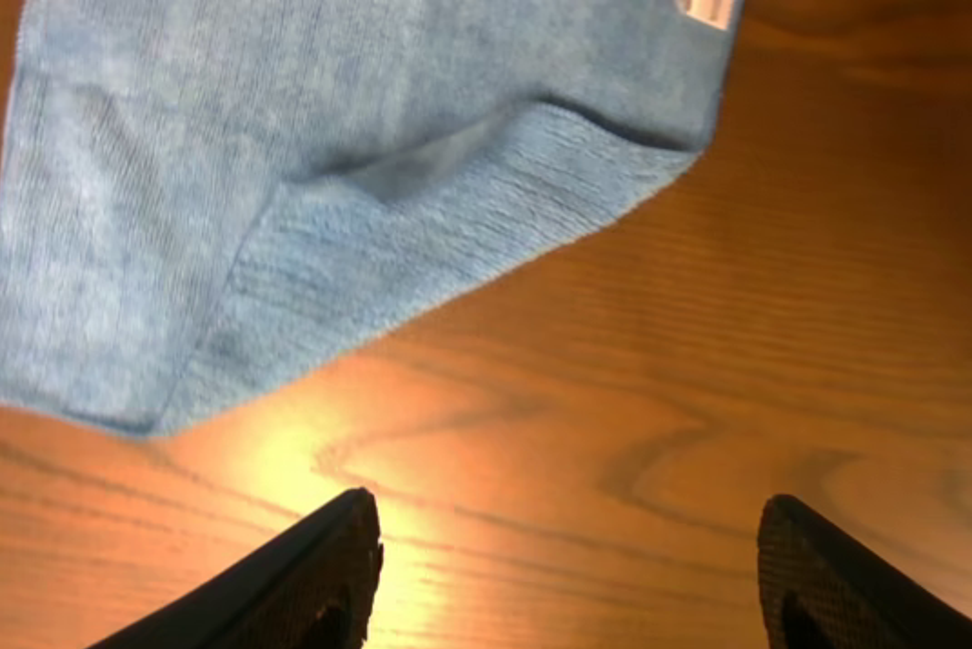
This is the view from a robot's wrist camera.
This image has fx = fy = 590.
How far are the tips of the gripper jaws from the blue fabric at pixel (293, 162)?
roughly 242 mm

